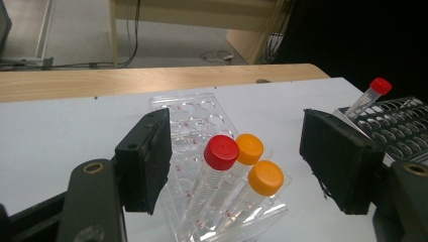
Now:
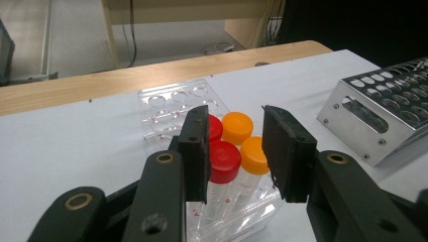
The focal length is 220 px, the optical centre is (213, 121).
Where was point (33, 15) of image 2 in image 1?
out of view
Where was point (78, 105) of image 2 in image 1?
[83, 100]
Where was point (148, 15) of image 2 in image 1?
[154, 14]
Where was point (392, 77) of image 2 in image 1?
[381, 111]
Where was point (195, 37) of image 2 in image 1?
[196, 42]
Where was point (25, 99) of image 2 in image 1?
[29, 87]
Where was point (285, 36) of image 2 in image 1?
[284, 54]
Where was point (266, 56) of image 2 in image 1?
[268, 74]
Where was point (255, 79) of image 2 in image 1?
[256, 95]
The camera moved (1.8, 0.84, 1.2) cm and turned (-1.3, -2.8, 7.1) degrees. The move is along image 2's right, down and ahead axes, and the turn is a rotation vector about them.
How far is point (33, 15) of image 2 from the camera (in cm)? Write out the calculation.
Match in image 1: out of view, so can't triangulate
Depth by eye ≈ 207.4 cm
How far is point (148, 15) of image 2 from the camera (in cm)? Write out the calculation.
Match in image 1: (154, 14)
Lens distortion: small
Corrected for the turn = (154, 14) rotated by (1.3, 2.8, -7.1) degrees = (152, 17)
Parallax in x = 152 - 148 = 4 px, too small to triangulate
Depth by eye ≈ 137.5 cm
